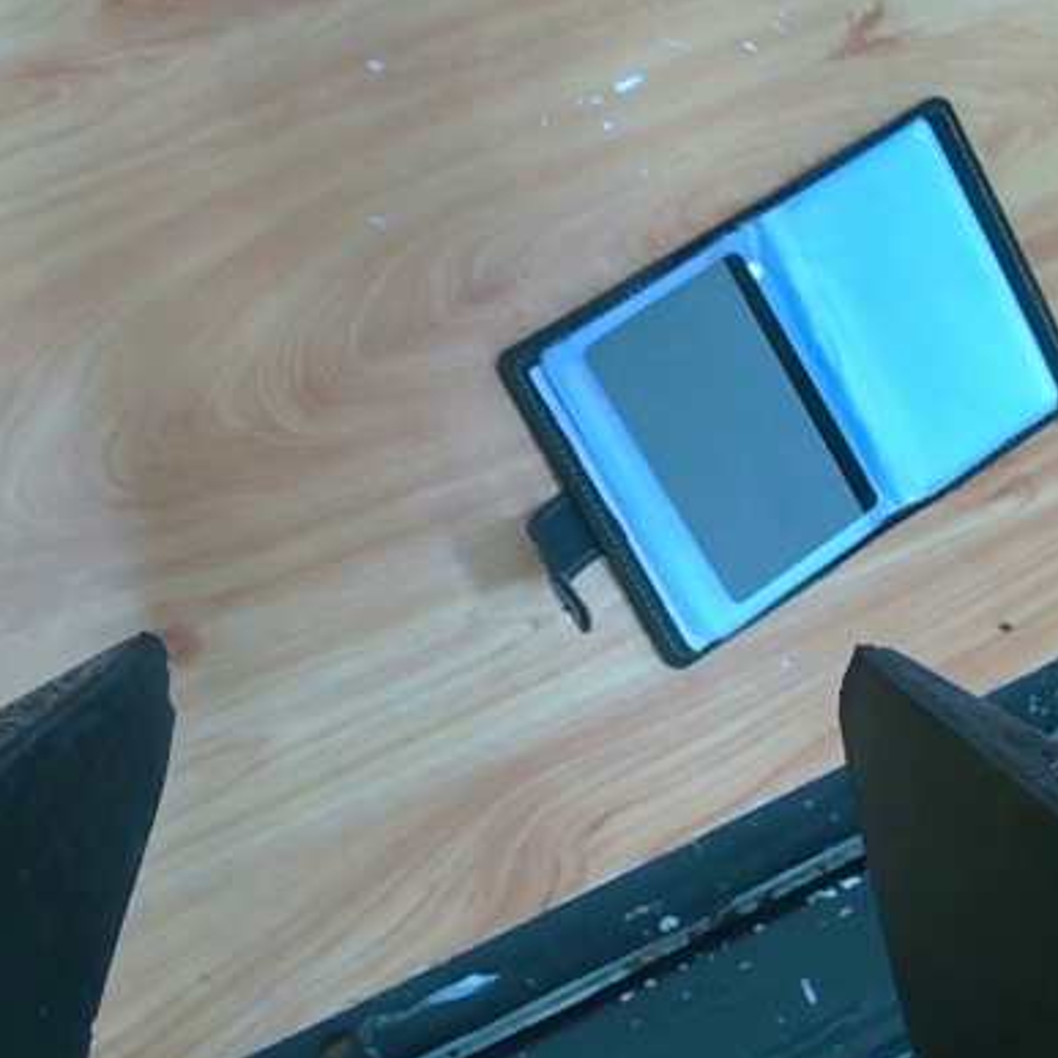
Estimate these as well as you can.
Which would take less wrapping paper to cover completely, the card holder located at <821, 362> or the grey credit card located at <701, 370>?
The grey credit card.

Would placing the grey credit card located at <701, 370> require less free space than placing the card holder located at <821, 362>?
Yes.

